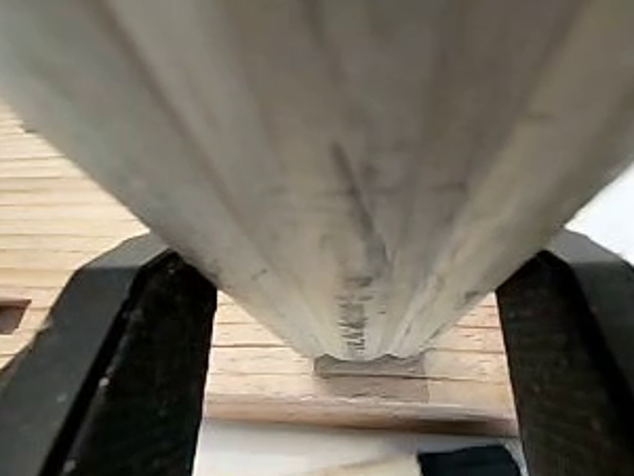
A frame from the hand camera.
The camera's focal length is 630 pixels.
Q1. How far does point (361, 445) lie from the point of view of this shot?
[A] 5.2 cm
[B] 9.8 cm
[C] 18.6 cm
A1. C

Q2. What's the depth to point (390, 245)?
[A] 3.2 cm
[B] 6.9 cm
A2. B

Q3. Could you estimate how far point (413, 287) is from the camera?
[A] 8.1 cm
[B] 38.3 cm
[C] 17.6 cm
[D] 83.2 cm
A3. A

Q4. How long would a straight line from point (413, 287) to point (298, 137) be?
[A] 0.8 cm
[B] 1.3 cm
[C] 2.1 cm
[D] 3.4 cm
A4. D

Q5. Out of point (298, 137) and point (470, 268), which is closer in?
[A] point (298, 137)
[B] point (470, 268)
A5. A

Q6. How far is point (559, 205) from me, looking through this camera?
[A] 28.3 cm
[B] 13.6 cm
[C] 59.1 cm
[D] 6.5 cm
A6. D

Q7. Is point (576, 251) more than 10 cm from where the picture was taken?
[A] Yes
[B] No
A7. B

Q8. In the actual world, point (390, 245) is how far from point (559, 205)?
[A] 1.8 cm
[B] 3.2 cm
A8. A

